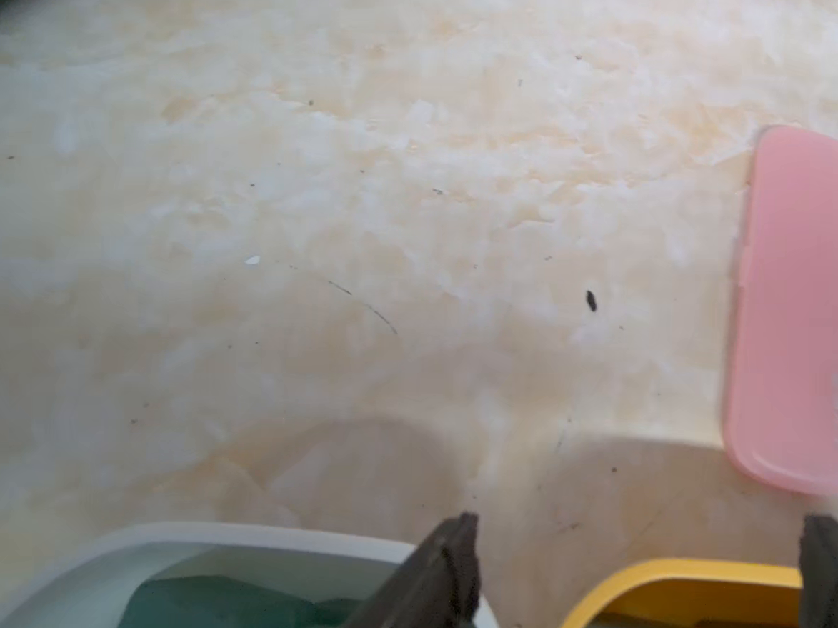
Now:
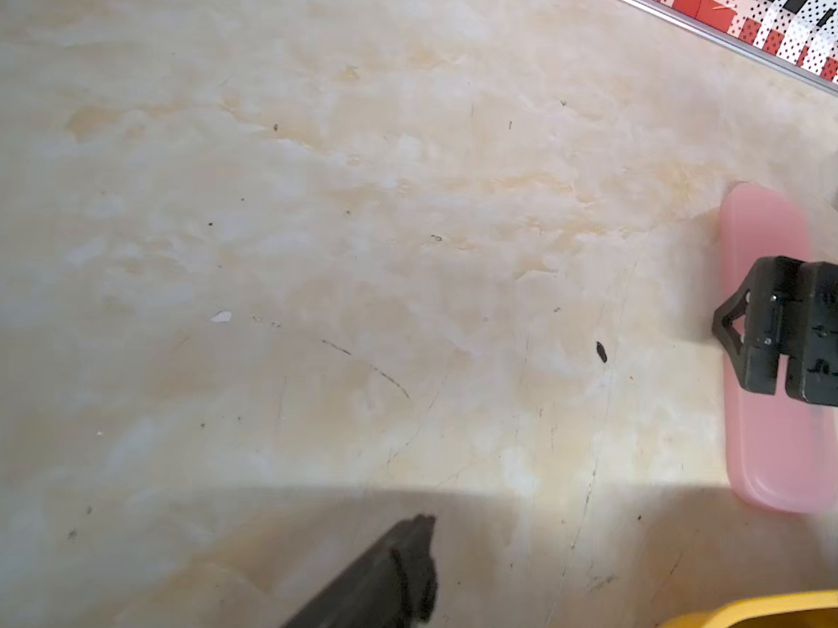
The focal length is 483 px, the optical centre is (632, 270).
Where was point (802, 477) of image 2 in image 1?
[814, 447]
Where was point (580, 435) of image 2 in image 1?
[558, 381]
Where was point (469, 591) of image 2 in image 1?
[431, 515]
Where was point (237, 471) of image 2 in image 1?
[251, 386]
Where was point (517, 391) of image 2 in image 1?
[498, 335]
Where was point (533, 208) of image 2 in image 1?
[534, 161]
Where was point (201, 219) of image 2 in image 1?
[246, 181]
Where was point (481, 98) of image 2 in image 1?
[494, 60]
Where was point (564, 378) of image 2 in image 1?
[548, 324]
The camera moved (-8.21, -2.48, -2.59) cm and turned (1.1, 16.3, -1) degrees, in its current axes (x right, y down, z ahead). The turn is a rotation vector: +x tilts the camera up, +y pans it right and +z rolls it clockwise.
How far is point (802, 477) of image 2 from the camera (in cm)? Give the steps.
In image 1: (814, 447)
Lens distortion: small, but non-square pixels can throw off triangulation
Estimated depth ≈ 28.6 cm
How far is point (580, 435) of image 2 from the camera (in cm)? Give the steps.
In image 1: (558, 381)
Lens distortion: small, but non-square pixels can throw off triangulation
Estimated depth ≈ 25.9 cm
